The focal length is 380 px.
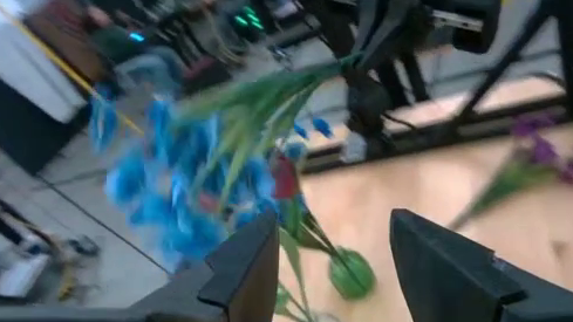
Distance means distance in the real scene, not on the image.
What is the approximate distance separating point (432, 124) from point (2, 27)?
5190mm

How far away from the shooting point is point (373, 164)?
0.816m

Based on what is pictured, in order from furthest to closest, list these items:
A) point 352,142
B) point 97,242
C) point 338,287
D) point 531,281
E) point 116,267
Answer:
point 97,242 → point 116,267 → point 352,142 → point 338,287 → point 531,281

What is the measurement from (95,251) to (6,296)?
22.86 inches

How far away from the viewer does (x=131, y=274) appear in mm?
2420

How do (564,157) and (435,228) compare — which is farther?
(564,157)

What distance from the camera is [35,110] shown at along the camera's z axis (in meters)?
4.540

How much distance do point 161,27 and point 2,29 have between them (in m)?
1.860

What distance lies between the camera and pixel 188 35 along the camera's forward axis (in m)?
4.233

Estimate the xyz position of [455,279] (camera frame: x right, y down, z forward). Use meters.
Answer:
(0.031, 0.022, 0.068)

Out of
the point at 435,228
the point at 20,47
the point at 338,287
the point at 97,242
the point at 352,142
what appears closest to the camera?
the point at 435,228

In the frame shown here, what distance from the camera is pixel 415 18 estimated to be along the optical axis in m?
0.347

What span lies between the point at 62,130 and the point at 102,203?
1.948 m

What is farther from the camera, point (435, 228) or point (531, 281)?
point (435, 228)

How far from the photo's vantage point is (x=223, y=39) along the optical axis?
427.0 centimetres

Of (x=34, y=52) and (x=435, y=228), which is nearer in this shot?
(x=435, y=228)

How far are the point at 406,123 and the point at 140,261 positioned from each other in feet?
7.159

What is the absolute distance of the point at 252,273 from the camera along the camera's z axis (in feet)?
0.250

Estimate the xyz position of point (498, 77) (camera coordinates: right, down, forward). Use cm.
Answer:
(36.5, -14.3, 63.9)

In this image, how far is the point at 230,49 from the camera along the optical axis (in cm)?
429.9

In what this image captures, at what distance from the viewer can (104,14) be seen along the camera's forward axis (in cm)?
431.1

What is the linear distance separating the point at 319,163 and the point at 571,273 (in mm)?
523

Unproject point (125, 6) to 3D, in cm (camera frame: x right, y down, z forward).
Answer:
(-178.6, -172.2, 427.0)
